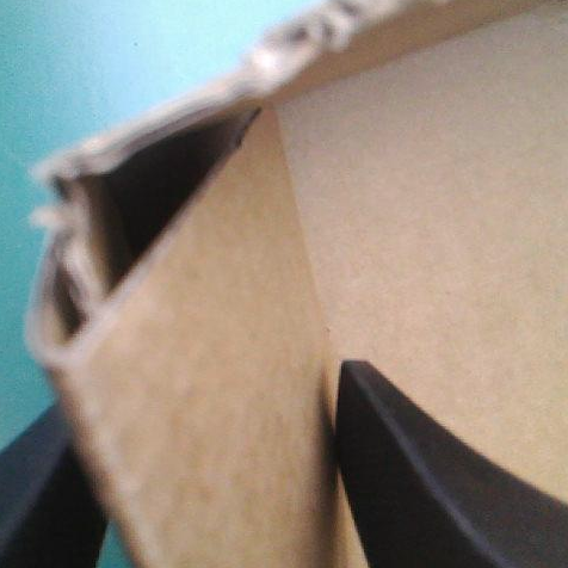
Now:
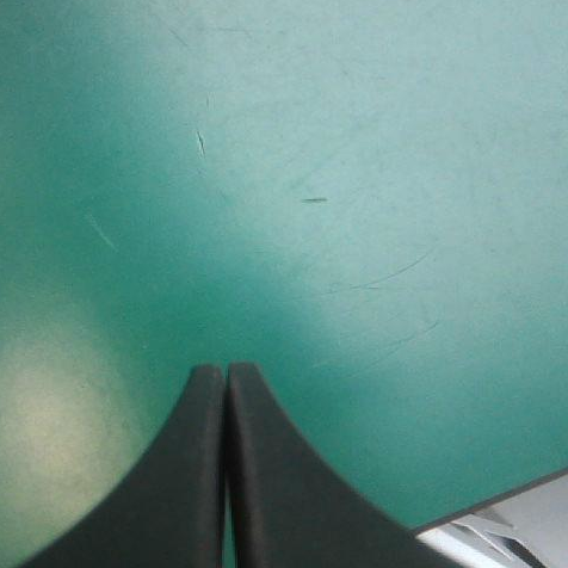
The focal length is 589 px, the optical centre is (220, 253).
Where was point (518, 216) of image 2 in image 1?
out of view
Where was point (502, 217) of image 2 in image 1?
out of view
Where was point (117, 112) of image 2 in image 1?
out of view
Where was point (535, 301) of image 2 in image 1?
out of view
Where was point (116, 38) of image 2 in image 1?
out of view
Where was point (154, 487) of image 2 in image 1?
on the gripper
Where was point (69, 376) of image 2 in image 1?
out of view
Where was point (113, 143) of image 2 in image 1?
out of view
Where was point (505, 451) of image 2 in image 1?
out of view
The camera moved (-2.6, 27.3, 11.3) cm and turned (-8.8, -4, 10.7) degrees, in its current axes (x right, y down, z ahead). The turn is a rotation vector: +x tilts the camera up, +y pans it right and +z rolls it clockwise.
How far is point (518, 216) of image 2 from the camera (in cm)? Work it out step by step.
Same point in image 1: out of view, so can't triangulate
Depth ≈ 22.2 cm
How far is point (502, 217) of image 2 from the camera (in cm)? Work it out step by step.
Same point in image 1: out of view, so can't triangulate
Depth ≈ 22.3 cm
